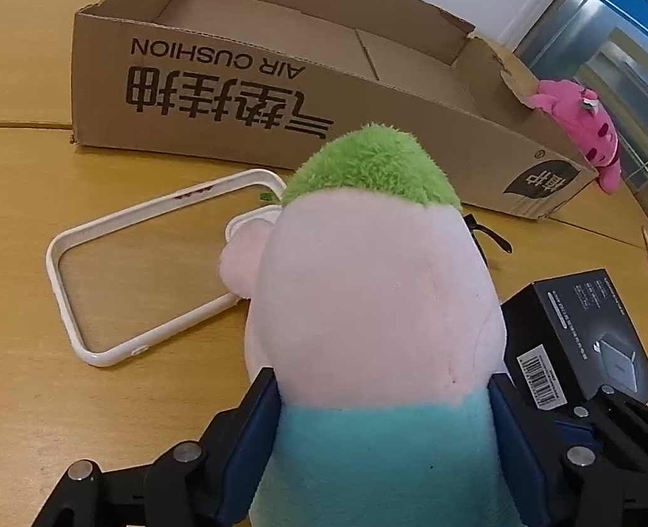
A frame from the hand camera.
The z-distance from the camera to pixel (488, 68) is 46.0 centimetres.
Between pixel (392, 304) and pixel (113, 130), the one that comes first in depth is pixel (392, 304).
Checking pixel (284, 84) against pixel (436, 238), the one with less depth is pixel (436, 238).
From the lens, pixel (238, 97) is about 20.1 centimetres away.
From where the picture was taken, pixel (382, 255) is about 10.6 centimetres away.
The distance of pixel (436, 238) from pixel (284, 84) is about 14.0 centimetres.
As the crow flies, pixel (488, 68) to pixel (113, 130) is 48.0 centimetres.
